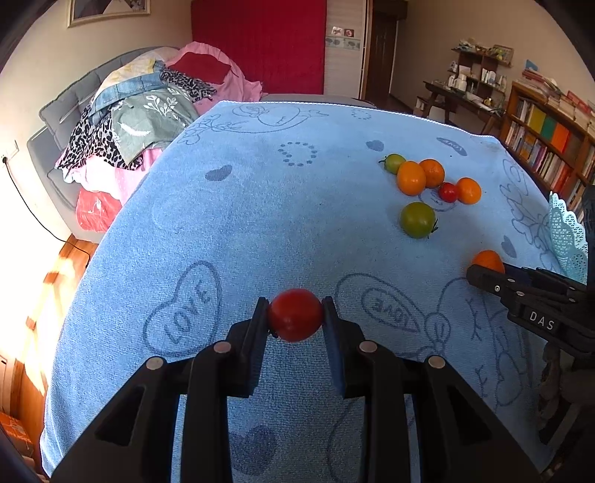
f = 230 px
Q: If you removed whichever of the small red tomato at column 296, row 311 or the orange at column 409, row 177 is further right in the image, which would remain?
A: The small red tomato.
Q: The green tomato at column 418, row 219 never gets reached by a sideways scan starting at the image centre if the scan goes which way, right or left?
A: Left.
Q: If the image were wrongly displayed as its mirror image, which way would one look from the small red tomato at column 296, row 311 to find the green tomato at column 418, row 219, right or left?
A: Left.
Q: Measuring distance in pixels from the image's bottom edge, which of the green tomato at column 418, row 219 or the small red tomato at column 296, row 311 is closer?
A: The small red tomato.
